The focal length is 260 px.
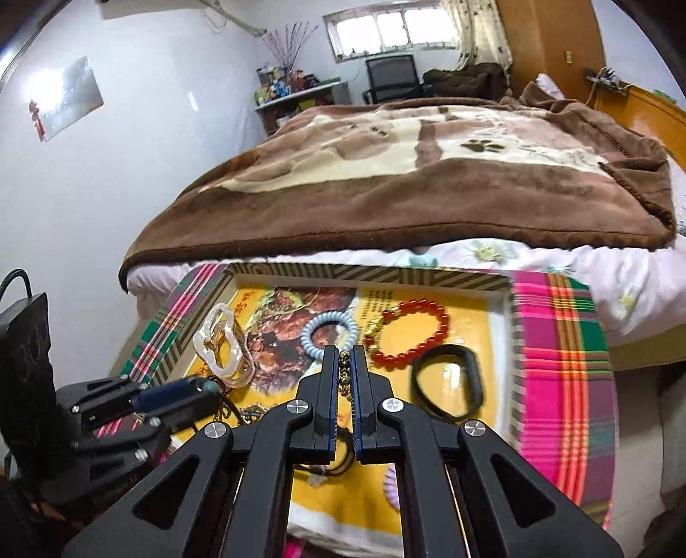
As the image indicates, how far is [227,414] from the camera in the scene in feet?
0.666

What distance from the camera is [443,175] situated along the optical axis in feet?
1.667

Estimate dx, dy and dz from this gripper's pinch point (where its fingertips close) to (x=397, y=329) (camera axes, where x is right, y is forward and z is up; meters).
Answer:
(0.050, 0.102, 0.000)

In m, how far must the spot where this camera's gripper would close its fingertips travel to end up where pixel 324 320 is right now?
0.125

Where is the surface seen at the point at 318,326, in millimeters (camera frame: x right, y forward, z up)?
(-21, 255, -38)

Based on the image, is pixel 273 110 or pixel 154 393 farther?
pixel 273 110

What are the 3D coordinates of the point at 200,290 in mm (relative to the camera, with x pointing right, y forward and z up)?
(-213, 363, -3)

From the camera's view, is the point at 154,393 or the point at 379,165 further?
the point at 379,165

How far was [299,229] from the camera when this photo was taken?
0.462m

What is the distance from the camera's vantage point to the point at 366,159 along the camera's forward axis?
65.4 cm

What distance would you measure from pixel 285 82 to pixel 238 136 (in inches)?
29.33

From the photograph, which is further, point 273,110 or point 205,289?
point 273,110

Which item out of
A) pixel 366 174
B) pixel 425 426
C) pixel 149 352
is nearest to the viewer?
pixel 425 426

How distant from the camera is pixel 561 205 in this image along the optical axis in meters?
0.374

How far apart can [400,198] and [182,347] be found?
438 millimetres

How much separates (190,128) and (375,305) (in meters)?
1.786

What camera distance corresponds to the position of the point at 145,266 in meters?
0.510

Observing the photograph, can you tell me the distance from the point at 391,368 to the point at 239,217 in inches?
20.15

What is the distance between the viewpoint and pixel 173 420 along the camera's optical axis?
0.388 ft

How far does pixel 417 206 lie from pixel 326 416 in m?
0.436

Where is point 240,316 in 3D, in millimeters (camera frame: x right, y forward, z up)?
(-119, 297, -33)

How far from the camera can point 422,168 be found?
53.5cm

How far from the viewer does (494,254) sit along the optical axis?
315mm

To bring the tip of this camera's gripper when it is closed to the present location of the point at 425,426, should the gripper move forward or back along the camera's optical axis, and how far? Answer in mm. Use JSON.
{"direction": "back", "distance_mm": 62}

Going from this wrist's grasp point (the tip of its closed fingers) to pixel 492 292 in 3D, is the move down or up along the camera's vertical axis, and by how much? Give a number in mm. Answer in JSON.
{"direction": "up", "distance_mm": 33}

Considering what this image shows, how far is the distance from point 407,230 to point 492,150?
0.470 meters

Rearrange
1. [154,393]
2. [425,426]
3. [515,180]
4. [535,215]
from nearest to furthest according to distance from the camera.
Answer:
[425,426]
[154,393]
[535,215]
[515,180]
